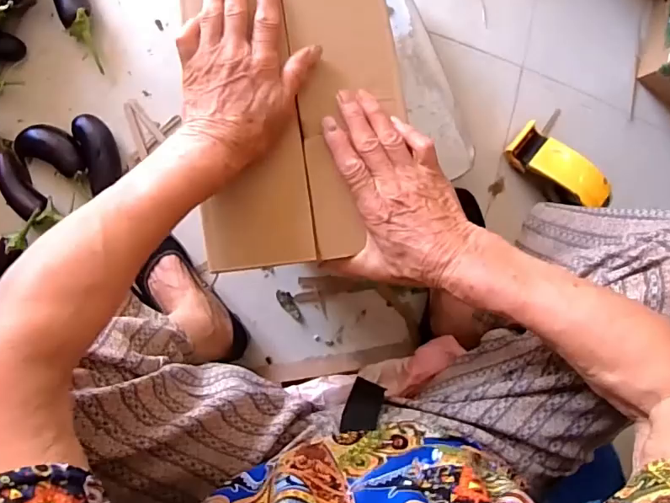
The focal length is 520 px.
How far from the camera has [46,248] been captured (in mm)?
273

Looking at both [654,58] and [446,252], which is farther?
[654,58]

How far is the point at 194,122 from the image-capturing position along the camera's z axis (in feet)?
1.234

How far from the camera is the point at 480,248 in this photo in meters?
0.389

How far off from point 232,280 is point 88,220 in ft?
1.458

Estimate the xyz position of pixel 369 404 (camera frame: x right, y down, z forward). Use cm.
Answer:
(3.4, 14.3, 46.9)

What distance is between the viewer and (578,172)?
2.145 ft

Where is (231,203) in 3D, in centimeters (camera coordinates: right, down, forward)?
(-8.6, -4.0, 42.4)

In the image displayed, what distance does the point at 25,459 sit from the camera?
20.9 cm

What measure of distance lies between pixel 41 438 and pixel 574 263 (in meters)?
0.456

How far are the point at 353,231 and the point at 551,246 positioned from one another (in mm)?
250

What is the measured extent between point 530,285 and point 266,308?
1.493ft

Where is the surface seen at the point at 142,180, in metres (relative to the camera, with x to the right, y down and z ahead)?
(-0.127, -0.045, 0.323)

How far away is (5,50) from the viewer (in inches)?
23.90

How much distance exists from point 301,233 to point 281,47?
0.155m

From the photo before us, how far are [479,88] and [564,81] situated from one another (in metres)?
0.155

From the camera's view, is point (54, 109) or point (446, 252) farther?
point (54, 109)

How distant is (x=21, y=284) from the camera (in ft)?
0.829

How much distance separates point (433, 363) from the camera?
1.928ft

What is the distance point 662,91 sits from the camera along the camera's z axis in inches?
28.83
